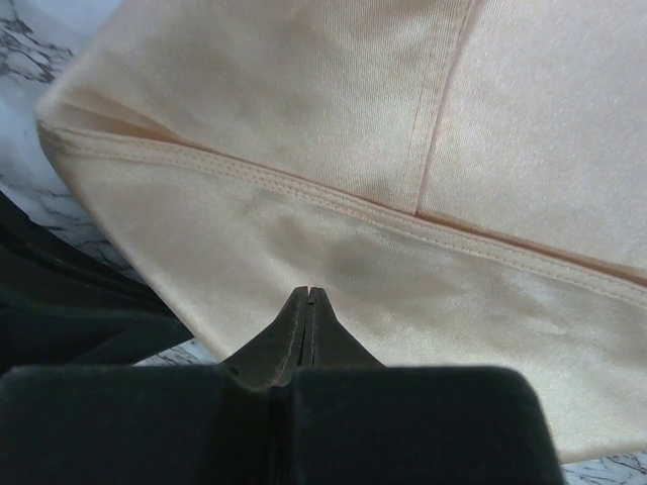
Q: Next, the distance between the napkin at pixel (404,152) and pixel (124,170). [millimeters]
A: 98
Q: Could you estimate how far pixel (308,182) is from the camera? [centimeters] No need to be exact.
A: 14
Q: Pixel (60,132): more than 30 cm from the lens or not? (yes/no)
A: No.
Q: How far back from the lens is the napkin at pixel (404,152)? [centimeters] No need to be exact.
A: 13
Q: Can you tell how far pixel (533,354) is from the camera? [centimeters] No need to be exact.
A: 15
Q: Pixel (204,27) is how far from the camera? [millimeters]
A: 120
